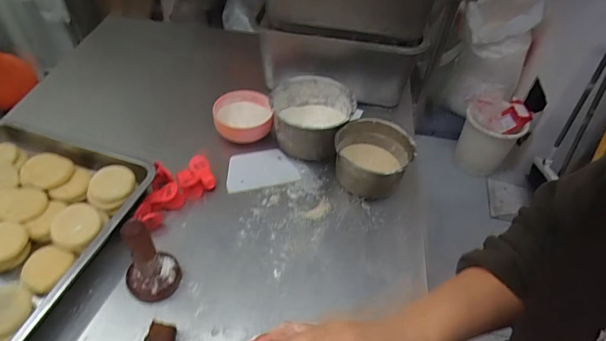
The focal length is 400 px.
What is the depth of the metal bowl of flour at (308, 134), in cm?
75.7
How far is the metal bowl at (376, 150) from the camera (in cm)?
69.4
